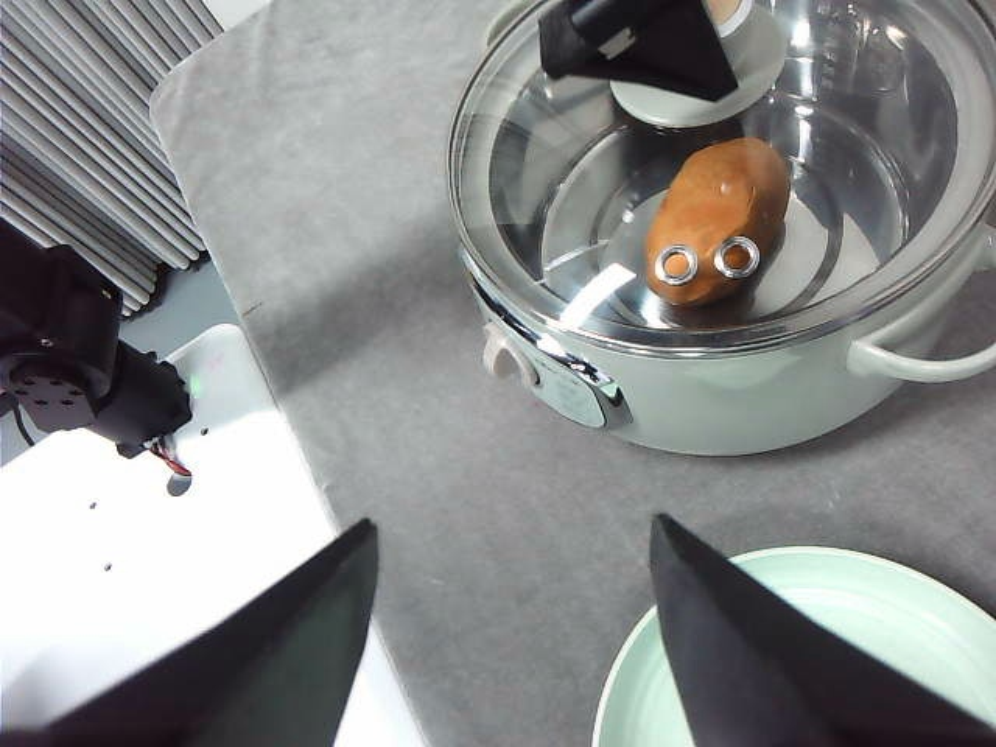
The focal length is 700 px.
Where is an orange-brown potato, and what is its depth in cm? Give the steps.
Location: (719, 218)
Endpoints: (669, 304), (769, 143)
Span in pixels = √((769 - 669)² + (304 - 143)²) = 190 px
Real span ≈ 9.2 cm
Depth = focal length × real span / span in pixels = 700 × 9.2 / 190 = 33.9 cm
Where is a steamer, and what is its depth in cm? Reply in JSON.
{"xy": [732, 298], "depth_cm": 36.8}
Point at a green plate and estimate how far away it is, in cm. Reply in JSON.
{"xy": [884, 612], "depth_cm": 32.6}
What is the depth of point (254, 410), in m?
0.49
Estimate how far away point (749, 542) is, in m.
0.36
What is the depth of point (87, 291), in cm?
42.5
